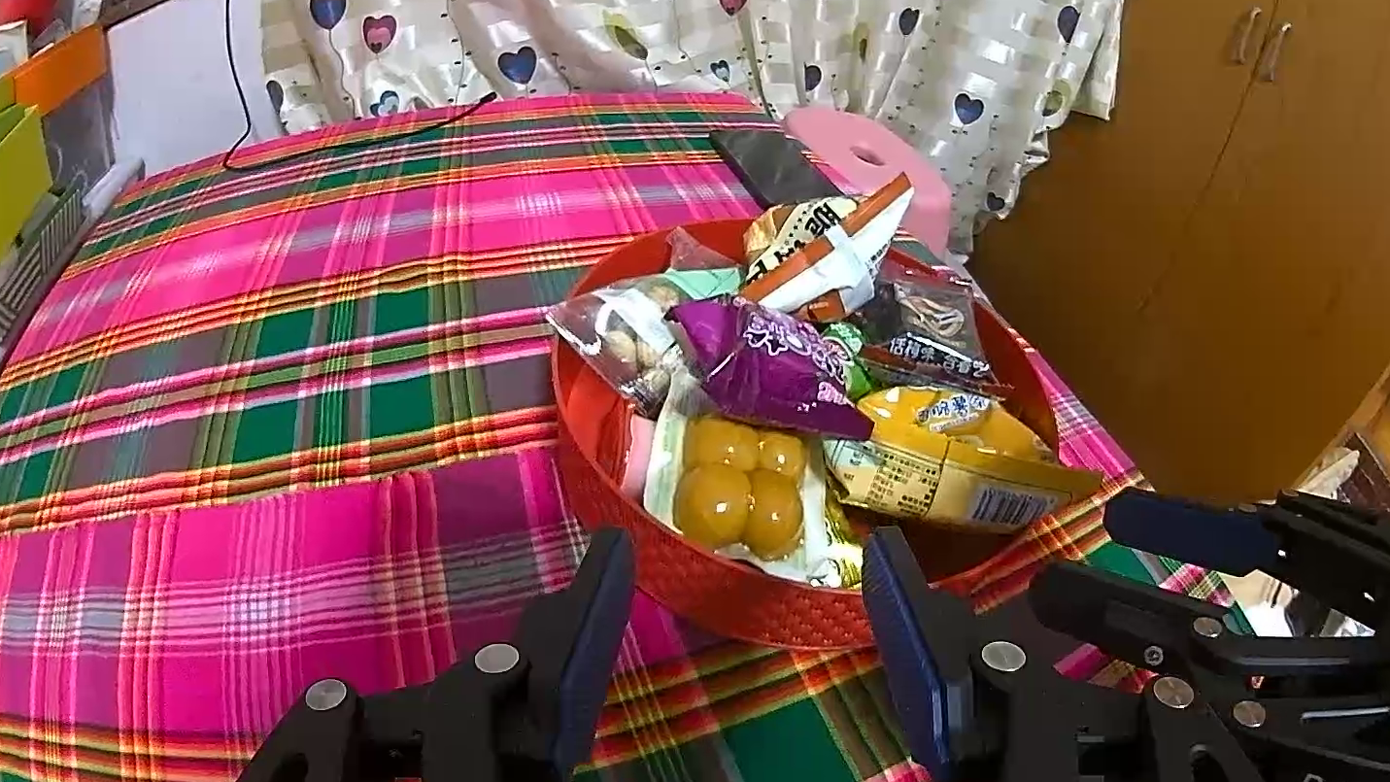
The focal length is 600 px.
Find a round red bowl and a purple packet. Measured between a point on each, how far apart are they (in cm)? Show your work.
Round red bowl: pixel (748, 599), depth ≈ 17.3 cm
Purple packet: pixel (777, 361), depth ≈ 18.8 cm
Difference across the image ≈ 7.3 cm
Depth difference = 18.8 - 17.3 = 1.5 cm
Total distance = sqrt(difference across the image^2 + depth difference^2) = sqrt(7.3^2 + 1.5^2) = 7.5 cm
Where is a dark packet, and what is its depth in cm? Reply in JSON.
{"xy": [928, 327], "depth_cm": 24.5}
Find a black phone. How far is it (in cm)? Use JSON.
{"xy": [772, 167], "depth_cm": 48.8}
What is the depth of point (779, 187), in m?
0.460
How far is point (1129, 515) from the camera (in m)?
0.157
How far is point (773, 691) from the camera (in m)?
0.191
